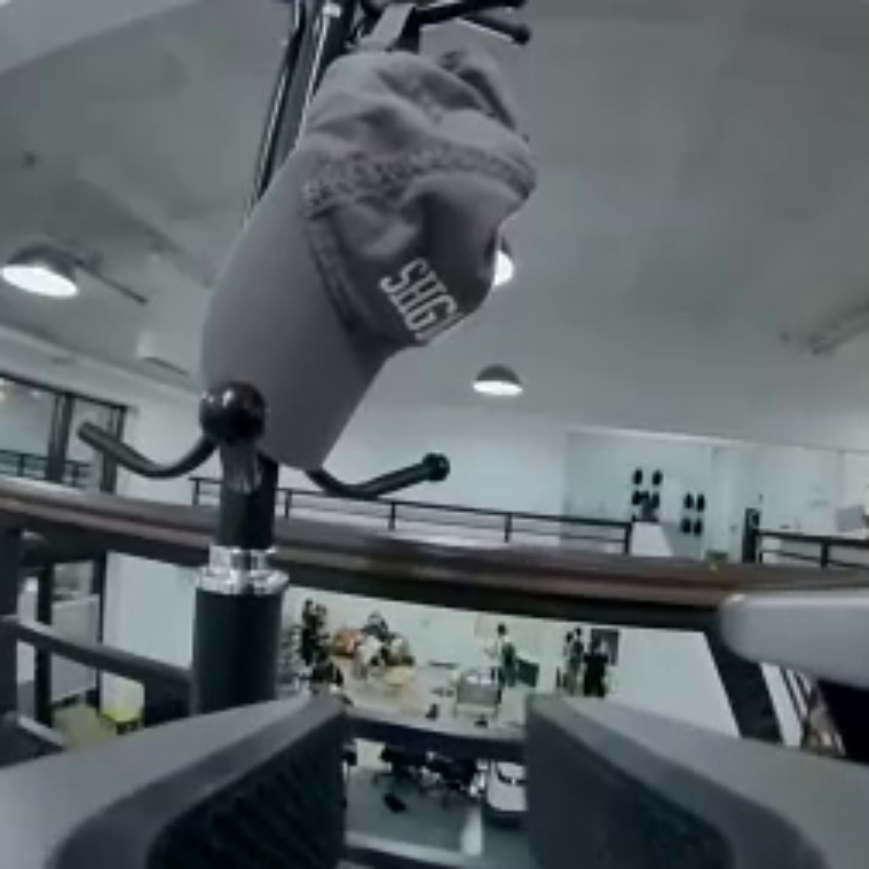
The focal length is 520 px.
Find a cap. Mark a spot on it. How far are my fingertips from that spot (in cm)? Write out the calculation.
Where the fingertips would meet: pixel (462, 689), depth: about 11.0 cm
Cap: pixel (362, 255), depth: about 22.5 cm
Forward = object depth - fingertip depth = 22.5 - 11.0 = 11.5 cm
Right of the fingertips: about -3.7 cm
Down from the fingertips: about -14.2 cm
Straight-line distance = sqrt(forward^2 + right^2 + down^2) = sqrt(11.5^2 + (-3.7)^2 + (-14.2)^2) = 18.6 cm
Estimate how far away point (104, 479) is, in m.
5.480
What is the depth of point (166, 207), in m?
3.580
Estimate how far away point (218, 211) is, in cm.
365.4
